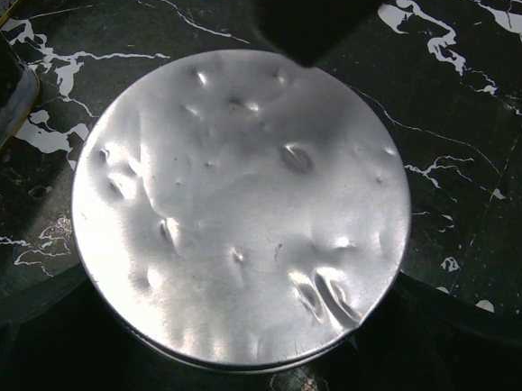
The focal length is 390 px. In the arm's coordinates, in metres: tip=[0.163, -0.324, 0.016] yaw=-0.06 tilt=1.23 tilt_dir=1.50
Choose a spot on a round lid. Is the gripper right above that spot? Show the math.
Round lid: pixel (241, 195)
Where the gripper would land: (237, 253)
Gap right in the picture ~ 0.000 m
Gap up in the picture ~ -0.001 m
Picture right, in the arm's axes = (cos(yaw), sin(yaw)) = (cos(-0.06), sin(-0.06)) = (0.998, -0.060)
Picture up, in the arm's axes = (-sin(yaw), cos(yaw)) = (0.060, 0.998)
Move = gap right * picture right + gap up * picture up = 0.000 * (0.998, -0.060) + (-0.001) * (0.060, 0.998) = (0.000, -0.001) m
Target = tip + move = (0.163, -0.324) + (0.000, -0.001) = (0.163, -0.325) m
Distance to move = sqrt(0.000**2 + (-0.001)**2) = 0.001 m
Lined up (within 0.02 m)? 0.001 < 0.02, so yes
